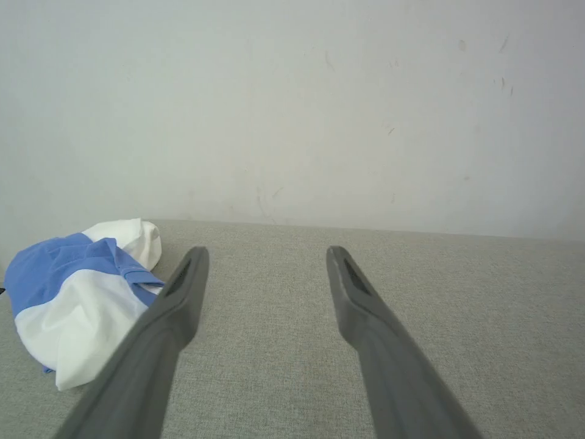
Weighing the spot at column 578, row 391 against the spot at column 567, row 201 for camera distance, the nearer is the spot at column 578, row 391.
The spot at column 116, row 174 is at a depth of 59.9 centimetres.
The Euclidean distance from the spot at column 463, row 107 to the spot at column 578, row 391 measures 42.9 centimetres.
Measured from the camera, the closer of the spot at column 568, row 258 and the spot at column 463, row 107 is the spot at column 568, row 258.
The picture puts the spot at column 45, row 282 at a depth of 27.4 centimetres.
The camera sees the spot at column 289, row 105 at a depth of 51.9 centimetres.
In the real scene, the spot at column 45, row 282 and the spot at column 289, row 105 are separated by 42.4 centimetres, point to point.
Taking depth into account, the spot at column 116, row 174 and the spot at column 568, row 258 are 77.3 centimetres apart.
